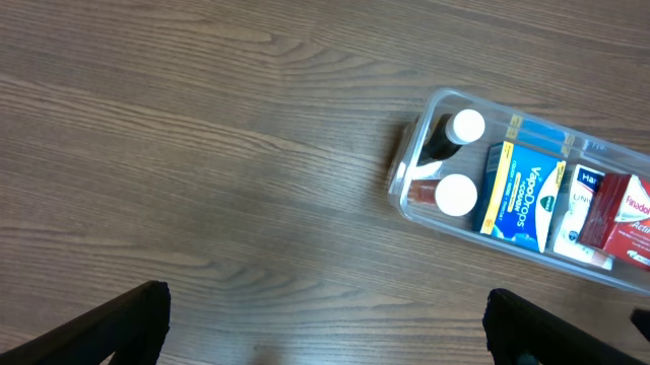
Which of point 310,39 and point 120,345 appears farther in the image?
point 310,39

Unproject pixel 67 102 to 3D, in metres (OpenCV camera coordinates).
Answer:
(-0.306, -0.095, 0.386)

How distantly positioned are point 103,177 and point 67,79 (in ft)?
0.407

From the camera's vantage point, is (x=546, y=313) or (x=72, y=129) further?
(x=72, y=129)

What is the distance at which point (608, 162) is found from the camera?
14.82 inches

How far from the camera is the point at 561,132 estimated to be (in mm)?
339

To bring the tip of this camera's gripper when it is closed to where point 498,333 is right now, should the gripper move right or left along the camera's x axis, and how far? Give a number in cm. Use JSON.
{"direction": "right", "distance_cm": 4.7}

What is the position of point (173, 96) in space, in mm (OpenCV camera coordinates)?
(-183, -104, 393)

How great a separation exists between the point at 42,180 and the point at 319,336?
376 mm

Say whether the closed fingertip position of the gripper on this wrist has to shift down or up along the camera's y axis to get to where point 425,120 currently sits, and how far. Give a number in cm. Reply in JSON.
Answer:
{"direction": "up", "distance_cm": 9.3}

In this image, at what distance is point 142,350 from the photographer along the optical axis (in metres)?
0.083

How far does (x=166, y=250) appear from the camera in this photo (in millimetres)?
390

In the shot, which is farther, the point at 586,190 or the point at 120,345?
the point at 586,190

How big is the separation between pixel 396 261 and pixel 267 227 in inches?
6.44

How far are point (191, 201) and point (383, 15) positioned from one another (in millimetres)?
329

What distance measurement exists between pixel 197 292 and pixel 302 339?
138mm

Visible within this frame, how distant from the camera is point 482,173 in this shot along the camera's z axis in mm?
415

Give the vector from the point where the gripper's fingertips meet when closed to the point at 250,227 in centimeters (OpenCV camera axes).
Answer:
(-9.0, 2.0, 30.2)

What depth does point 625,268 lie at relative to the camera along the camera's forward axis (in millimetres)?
423

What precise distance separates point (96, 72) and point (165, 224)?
19.9cm

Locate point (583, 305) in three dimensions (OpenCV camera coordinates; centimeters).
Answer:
(33.2, 15.8, 42.2)

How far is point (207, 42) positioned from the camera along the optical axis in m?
0.397

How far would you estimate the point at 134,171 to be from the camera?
1.277 feet

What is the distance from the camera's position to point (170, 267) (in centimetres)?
39.0

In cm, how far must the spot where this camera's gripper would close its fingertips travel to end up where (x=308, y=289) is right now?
32.0
